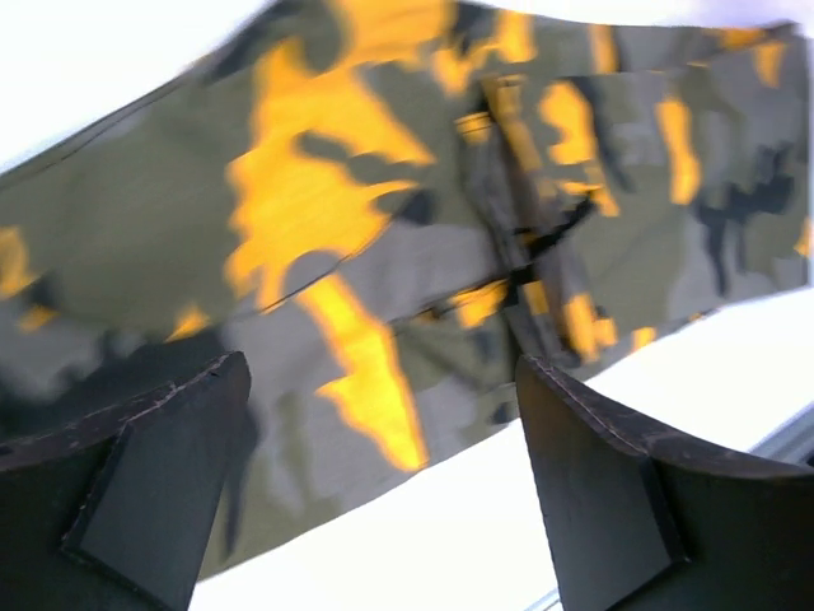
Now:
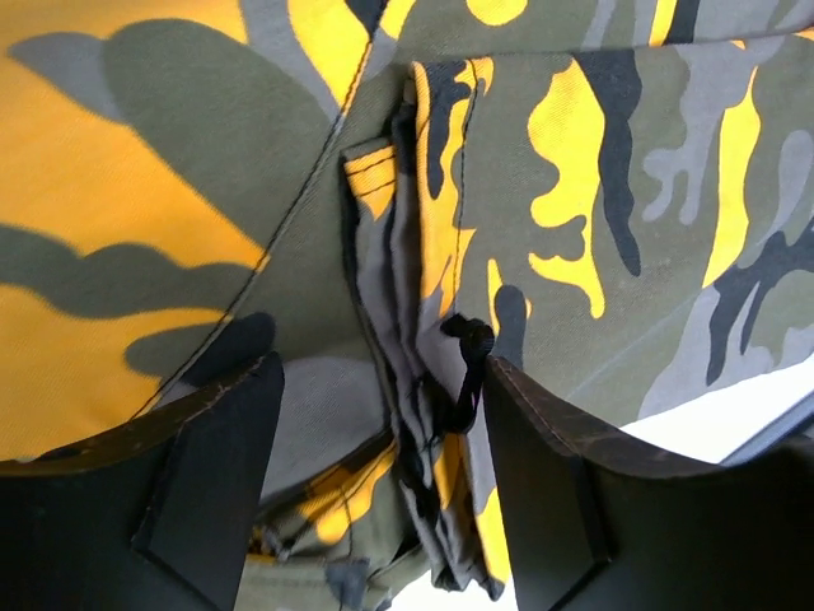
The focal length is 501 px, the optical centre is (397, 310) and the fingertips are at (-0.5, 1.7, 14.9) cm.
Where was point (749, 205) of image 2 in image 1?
[697, 154]
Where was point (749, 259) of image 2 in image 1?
[715, 200]
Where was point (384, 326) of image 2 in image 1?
[486, 207]
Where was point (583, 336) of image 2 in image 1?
[606, 227]
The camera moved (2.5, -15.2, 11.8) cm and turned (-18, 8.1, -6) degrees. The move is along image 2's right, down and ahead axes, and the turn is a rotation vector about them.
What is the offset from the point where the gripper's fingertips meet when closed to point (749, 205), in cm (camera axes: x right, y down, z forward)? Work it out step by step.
Same point in image 1: (697, 154)
Lens distortion: small
Without the rotation = (697, 154) rotated by (18, -8.1, 6) degrees = (667, 11)
Disparity in y = 11 - 205 = -194 px
Pixels from centre = 11 - 310 = -299 px
Depth = (focal length · move down - pixels from centre · move ahead) / disparity = (501 · (-15.2) - (-299) · 11.8) / (-194) = (-7615.2 - (-3528.2)) / (-194) = -4087 / (-194) = 21.1 cm
Right of the camera ≈ 15.1 cm
Down from the camera ≈ -4.5 cm
From the fingertips = (right, down, depth) - fingertips = (15.1, -4.5, 21.1) - (-0.5, 1.7, 14.9) = (15.6, -6.2, 6.2) cm
Is that point where the fingertips would close? no
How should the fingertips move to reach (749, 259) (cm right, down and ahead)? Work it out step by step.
Same point in image 1: (715, 200)
Lens distortion: small
Without the rotation = (715, 200) rotated by (18, -8.1, 6) degrees = (670, 67)
Disparity in y = 67 - 259 = -192 px
Pixels from centre = 67 - 310 = -243 px
Depth = (focal length · move down - pixels from centre · move ahead) / disparity = (501 · (-15.2) - (-243) · 11.8) / (-192) = (-7615.2 - (-2867.4)) / (-192) = -4747.8 / (-192) = 24.7 cm
Right of the camera ≈ 17.6 cm
Down from the camera ≈ -2.6 cm
From the fingertips = (right, down, depth) - fingertips = (17.6, -2.6, 24.7) - (-0.5, 1.7, 14.9) = (18.1, -4.3, 9.8) cm
Is that point where the fingertips would close? no
